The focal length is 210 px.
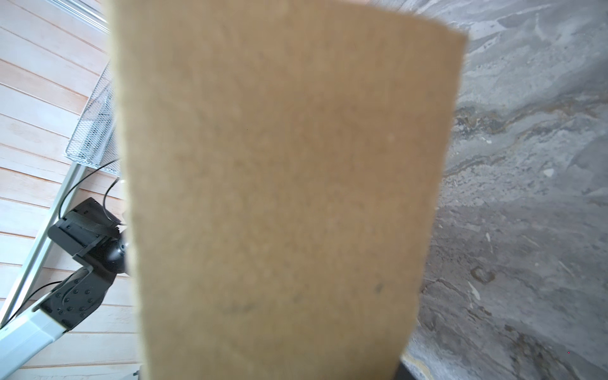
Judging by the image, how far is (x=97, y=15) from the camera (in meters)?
0.631

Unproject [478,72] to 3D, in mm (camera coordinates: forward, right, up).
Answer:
(217, 194, 108)

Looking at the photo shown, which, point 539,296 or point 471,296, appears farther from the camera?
point 471,296

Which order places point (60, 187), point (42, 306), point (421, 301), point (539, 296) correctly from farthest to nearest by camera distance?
point (60, 187) → point (42, 306) → point (421, 301) → point (539, 296)

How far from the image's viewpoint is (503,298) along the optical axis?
156 millimetres

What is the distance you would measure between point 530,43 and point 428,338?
259 millimetres

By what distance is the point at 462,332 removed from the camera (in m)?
0.168

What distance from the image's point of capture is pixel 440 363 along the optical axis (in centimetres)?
17.4

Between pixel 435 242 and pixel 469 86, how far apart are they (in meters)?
0.155

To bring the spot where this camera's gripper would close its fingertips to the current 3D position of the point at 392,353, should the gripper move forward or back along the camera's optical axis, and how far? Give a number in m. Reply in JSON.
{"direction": "back", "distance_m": 0.032}

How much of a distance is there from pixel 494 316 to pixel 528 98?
168mm

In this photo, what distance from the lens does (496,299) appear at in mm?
159

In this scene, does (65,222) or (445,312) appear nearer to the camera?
(445,312)

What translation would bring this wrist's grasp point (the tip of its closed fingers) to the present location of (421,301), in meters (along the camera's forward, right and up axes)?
(0.103, 0.125, -0.050)

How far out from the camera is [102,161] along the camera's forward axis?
1.988ft

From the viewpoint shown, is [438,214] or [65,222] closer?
[438,214]

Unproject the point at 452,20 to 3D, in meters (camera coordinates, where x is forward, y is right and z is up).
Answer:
(0.260, 0.200, 0.189)

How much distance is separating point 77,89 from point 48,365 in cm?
71.0

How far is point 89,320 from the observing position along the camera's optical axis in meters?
0.601

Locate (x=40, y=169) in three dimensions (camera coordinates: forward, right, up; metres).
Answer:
(0.568, -0.662, 0.040)

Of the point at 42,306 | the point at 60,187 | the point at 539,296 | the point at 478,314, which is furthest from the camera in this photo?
the point at 60,187

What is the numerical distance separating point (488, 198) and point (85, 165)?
2.758ft

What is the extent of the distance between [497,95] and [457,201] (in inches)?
3.91

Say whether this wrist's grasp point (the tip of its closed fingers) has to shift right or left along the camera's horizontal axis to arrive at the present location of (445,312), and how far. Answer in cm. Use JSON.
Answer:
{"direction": "right", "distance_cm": 13.4}

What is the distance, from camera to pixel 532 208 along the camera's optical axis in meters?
0.158

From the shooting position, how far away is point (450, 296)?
181mm

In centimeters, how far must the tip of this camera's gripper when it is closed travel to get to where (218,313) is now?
4.8
